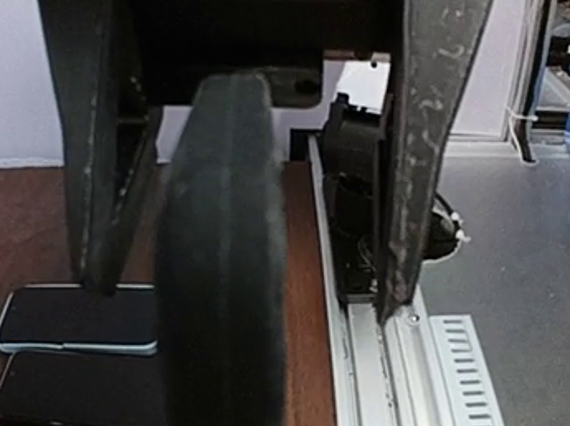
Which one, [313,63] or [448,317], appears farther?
[448,317]

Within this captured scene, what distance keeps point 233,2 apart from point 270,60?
0.023m

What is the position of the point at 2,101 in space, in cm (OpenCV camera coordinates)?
(-39.2, -15.8, 69.6)

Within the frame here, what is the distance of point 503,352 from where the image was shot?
1.450ft

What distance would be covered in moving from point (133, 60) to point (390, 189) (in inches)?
2.77

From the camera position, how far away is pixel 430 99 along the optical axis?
11.2 centimetres

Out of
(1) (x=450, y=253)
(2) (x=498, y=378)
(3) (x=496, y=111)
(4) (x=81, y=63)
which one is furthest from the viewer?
(3) (x=496, y=111)

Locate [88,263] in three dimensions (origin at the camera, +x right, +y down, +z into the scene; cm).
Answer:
(-4.1, 1.1, 11.2)

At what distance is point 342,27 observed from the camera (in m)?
0.145

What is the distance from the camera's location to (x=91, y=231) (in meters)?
0.112

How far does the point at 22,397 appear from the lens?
38.3 cm

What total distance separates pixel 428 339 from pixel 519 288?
0.121 metres

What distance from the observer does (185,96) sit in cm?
15.3

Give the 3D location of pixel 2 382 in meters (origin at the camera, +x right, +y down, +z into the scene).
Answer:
(-0.224, 0.138, 0.391)

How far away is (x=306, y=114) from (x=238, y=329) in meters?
0.696

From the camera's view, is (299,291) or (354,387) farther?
(299,291)

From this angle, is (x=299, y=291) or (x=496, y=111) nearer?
(x=299, y=291)

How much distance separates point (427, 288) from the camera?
50.8 centimetres

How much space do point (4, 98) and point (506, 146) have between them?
0.702 m

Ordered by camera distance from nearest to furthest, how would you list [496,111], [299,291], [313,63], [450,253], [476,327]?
[313,63]
[476,327]
[299,291]
[450,253]
[496,111]

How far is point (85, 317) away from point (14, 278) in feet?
0.377

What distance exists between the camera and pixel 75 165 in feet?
0.371

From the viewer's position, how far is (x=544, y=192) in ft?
2.096
